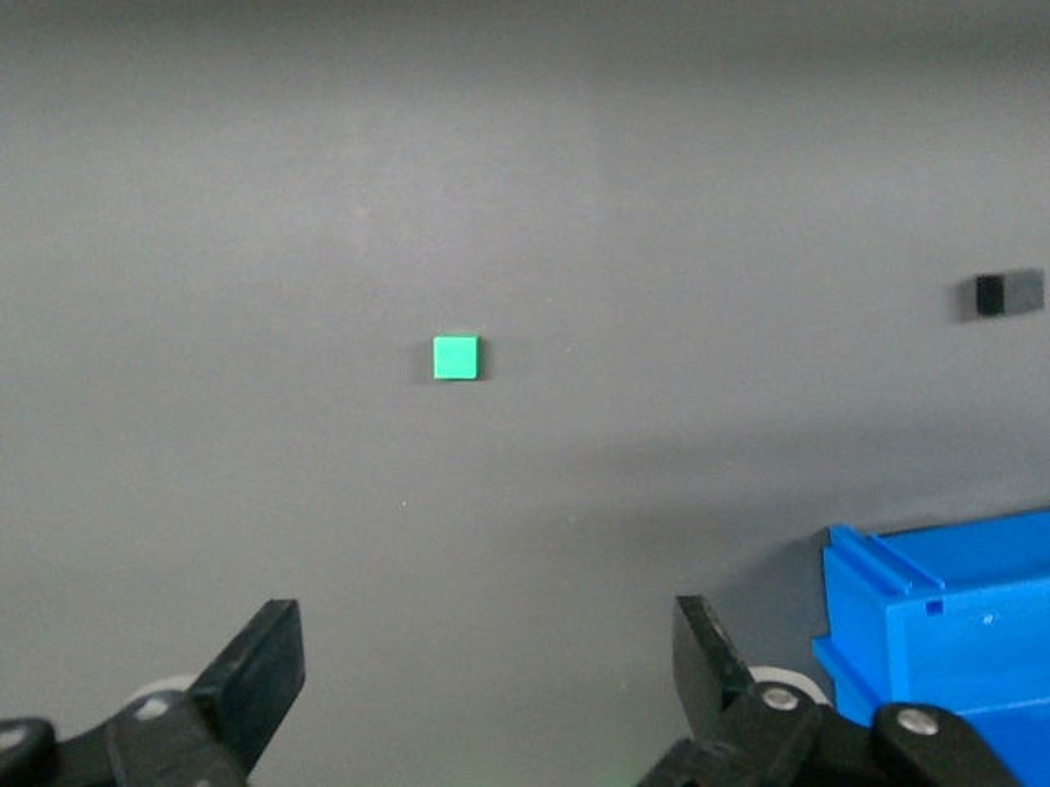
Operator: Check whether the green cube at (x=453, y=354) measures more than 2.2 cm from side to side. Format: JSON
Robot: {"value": true}
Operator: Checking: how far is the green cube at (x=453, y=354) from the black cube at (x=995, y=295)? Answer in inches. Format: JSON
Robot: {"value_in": 18.9}
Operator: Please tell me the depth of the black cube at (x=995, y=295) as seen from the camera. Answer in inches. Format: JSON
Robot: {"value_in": 21.9}
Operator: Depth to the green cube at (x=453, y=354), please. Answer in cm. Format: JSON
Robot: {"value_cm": 55.5}
